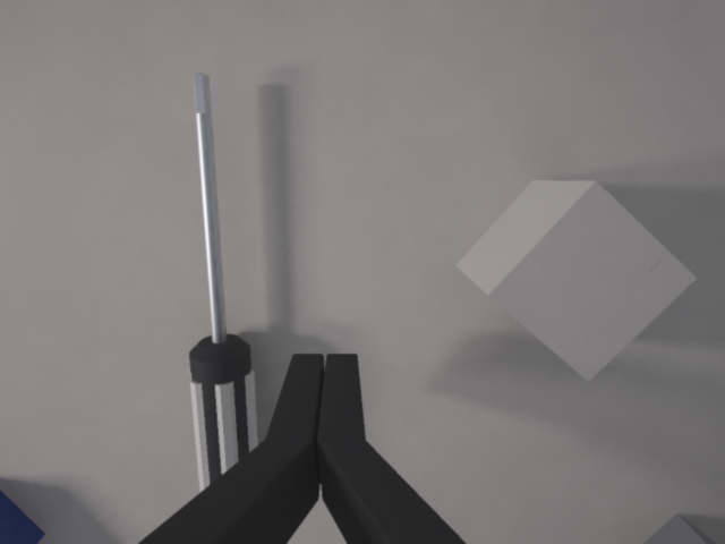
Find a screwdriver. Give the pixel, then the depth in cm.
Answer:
(220, 351), 12.0 cm

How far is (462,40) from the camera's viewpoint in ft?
0.382

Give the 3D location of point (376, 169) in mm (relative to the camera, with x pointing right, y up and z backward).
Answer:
(4, 31, -124)

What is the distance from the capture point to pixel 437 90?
0.392 feet

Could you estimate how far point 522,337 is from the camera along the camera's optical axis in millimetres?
136

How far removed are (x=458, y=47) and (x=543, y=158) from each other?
0.041 m

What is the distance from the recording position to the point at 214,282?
12.0cm

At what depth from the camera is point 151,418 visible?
14.2 centimetres

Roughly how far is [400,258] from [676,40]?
9.9cm

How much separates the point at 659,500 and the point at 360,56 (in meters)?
0.183

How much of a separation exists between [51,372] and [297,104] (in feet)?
0.393

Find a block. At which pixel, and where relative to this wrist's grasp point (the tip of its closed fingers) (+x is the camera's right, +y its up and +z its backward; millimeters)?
(576, 271), offset (59, 31, 17)

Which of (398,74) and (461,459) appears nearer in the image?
(398,74)

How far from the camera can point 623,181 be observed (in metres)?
0.125

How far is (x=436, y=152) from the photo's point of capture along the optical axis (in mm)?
123

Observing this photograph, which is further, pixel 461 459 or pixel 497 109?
pixel 461 459

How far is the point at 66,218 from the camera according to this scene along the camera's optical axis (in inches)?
5.01

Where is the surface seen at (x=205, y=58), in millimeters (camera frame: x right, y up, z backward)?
(-45, 61, -117)
